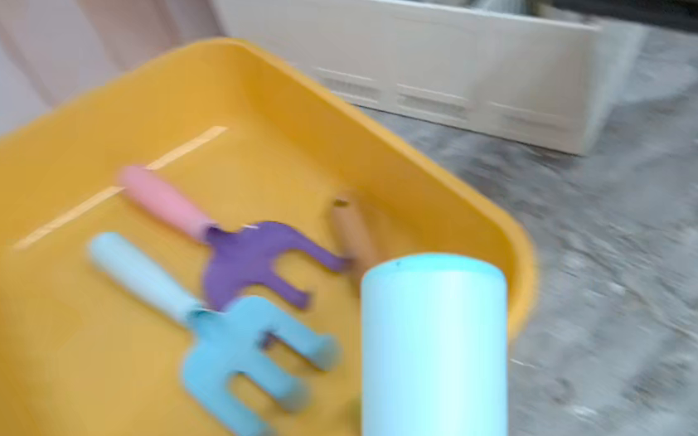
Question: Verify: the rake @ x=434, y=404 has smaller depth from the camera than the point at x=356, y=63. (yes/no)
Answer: Yes.

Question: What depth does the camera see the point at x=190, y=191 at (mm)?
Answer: 431 millimetres.

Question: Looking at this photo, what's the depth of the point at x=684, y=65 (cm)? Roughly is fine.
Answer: 42 centimetres.

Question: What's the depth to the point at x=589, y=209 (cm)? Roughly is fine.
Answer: 34 centimetres.

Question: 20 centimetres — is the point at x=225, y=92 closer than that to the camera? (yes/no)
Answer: No.

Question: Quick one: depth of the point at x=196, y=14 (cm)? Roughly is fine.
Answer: 63 centimetres.

